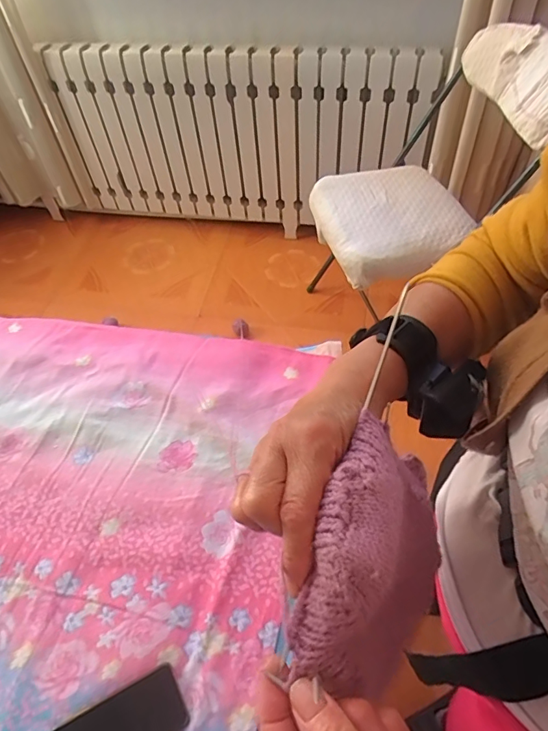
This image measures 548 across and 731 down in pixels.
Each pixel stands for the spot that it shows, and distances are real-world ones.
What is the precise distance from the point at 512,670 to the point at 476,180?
4.953ft

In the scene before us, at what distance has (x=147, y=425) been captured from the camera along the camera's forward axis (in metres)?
0.86

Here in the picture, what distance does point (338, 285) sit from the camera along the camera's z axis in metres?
1.70

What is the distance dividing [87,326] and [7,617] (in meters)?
0.57

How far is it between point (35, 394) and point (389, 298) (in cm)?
118.7

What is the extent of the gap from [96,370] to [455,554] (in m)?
0.78

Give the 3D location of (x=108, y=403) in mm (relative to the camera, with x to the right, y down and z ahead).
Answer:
(-314, 72, 893)

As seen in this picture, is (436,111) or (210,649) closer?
(210,649)

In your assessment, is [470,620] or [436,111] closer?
[470,620]

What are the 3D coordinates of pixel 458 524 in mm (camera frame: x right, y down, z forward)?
(143, 124, 368)

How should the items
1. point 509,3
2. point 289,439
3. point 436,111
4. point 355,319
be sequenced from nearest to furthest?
point 289,439 < point 509,3 < point 436,111 < point 355,319

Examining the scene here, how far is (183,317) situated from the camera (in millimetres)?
1706

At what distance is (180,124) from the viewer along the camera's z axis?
62.74 inches

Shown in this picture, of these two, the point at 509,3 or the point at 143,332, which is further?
the point at 509,3

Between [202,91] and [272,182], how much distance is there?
1.196 feet

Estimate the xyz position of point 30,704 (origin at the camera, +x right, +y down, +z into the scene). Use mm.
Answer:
(-319, 444, 618)

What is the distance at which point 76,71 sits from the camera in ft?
5.11

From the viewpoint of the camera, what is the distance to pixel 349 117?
147.2 cm

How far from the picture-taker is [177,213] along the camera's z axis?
1.92 m

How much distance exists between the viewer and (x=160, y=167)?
5.868 ft

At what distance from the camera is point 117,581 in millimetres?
708

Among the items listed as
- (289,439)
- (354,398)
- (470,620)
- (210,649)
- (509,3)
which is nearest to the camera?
(289,439)

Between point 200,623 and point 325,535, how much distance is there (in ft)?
1.80
